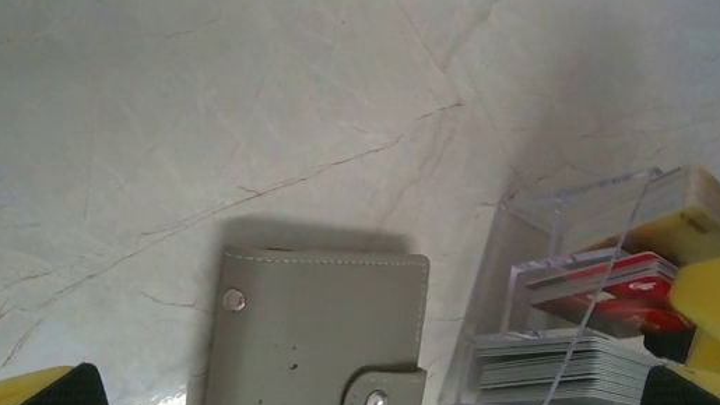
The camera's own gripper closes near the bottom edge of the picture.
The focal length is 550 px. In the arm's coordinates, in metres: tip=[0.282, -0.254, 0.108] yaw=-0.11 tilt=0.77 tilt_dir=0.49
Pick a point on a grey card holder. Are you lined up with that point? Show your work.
Grey card holder: at (318, 383)
Going straight down, the gripper lands at: (179, 294)
Gap right in the picture: about 0.040 m
Gap up in the picture: about -0.033 m
Picture right, in the arm's axes = (cos(yaw), sin(yaw)) = (cos(-0.11), sin(-0.11)) = (0.994, -0.110)
Picture up, in the arm's axes = (-sin(yaw), cos(yaw)) = (0.110, 0.994)
Move = gap right * picture right + gap up * picture up = 0.040 * (0.994, -0.110) + (-0.033) * (0.110, 0.994) = (0.036, -0.037) m
New position = tip + move = (0.282, -0.254) + (0.036, -0.037) = (0.318, -0.291) m
Distance to move = sqrt(0.036^2 + (-0.037)^2) = 0.052 m
Lined up (within 0.02 m)? 0.052 >= 0.02, so no
